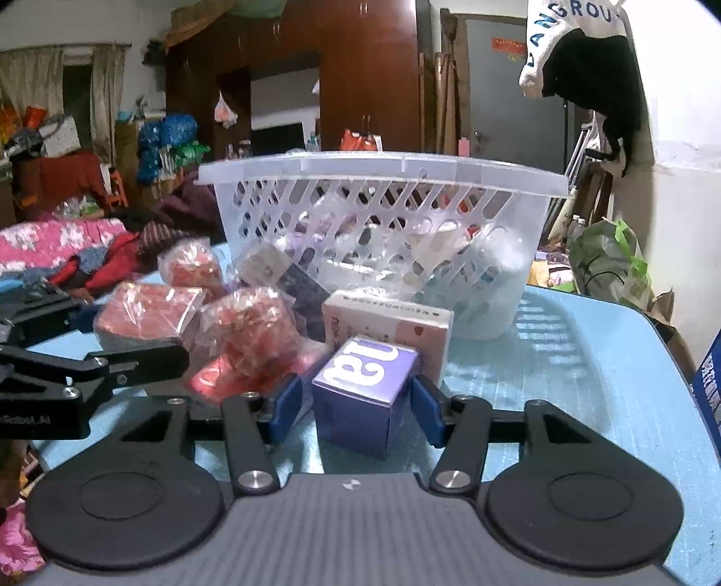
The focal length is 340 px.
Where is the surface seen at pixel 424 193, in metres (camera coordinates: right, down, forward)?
(0.042, -0.068, 0.198)

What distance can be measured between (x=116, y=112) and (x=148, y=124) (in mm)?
547

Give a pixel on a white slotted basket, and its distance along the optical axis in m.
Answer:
(383, 216), 0.212 m

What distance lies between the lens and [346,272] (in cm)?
23.7

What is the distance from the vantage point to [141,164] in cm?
263.1

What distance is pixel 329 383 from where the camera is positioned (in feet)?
0.419

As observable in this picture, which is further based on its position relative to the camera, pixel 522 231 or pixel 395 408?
pixel 522 231

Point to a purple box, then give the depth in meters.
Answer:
[365,387], 0.125 meters

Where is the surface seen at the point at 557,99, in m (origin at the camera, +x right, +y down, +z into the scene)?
(1.494, -1.513, 1.844)

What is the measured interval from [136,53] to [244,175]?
4.184 metres

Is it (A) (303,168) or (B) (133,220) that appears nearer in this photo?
(A) (303,168)

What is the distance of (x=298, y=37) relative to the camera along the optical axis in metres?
2.036

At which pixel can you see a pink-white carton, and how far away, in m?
(387, 325), 0.172 m

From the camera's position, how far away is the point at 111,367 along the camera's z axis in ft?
0.387

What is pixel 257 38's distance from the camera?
2136mm

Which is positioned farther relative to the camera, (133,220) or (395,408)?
(133,220)

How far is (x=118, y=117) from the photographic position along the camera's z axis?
8.101 ft

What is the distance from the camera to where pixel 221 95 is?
2560mm

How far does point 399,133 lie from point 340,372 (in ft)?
7.728

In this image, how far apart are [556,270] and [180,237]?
1155 millimetres
